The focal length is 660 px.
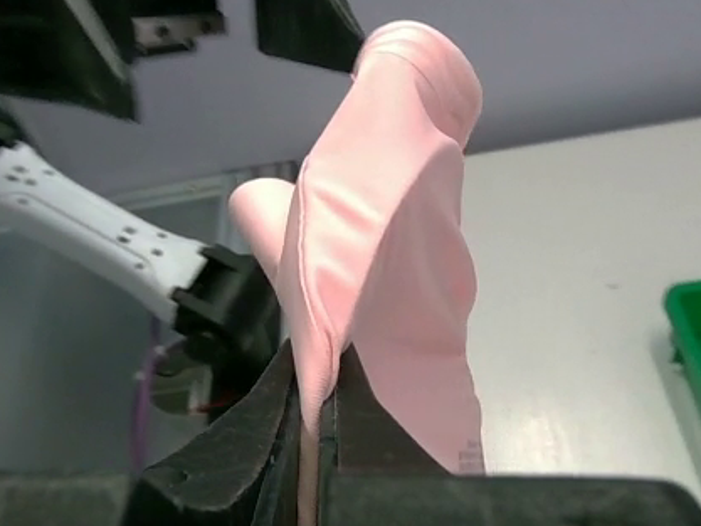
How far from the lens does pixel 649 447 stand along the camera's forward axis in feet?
1.801

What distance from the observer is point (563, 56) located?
753 mm

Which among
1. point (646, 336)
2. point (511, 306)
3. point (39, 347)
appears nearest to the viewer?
point (646, 336)

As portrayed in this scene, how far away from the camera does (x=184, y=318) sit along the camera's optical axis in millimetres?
545

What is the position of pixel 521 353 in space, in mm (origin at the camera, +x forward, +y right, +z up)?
(625, 162, -86)

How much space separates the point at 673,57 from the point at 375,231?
0.772m

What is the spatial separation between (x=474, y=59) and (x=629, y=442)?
43.8cm

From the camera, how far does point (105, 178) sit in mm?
850

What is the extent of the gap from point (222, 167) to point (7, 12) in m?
0.641

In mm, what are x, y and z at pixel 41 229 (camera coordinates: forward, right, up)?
(542, -256, 28)

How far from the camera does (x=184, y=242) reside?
556mm

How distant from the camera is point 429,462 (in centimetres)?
8.0

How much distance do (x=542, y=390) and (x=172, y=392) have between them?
35.5cm

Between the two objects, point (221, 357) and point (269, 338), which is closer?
point (221, 357)

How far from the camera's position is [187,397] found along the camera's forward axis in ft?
2.125

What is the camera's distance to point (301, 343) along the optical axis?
12.1 centimetres

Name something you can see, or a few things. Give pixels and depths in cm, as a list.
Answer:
- bra (395, 231): 13.5 cm

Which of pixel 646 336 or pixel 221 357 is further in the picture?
pixel 646 336
